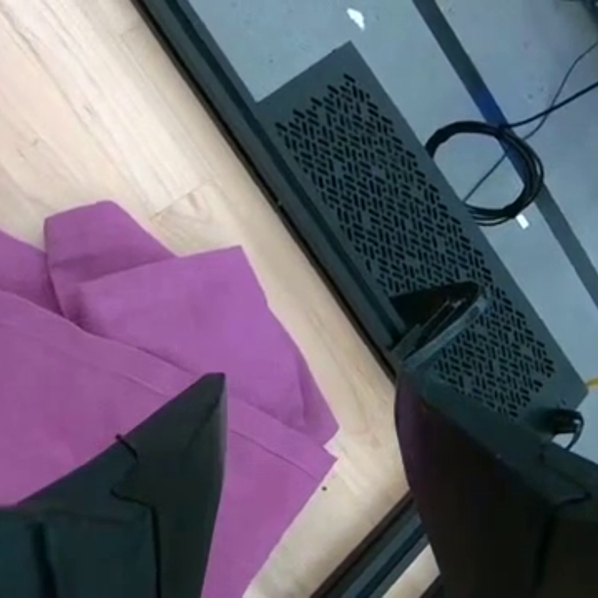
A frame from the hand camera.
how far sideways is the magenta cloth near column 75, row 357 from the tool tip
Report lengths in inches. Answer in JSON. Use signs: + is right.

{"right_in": -3.6}

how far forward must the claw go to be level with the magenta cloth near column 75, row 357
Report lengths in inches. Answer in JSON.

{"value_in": 4.7}

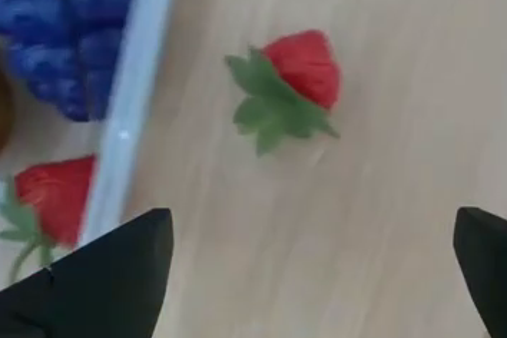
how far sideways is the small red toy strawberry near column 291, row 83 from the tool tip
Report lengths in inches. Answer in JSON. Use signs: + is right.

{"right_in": -0.2}

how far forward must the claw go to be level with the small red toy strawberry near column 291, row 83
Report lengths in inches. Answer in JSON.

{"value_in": 1.9}

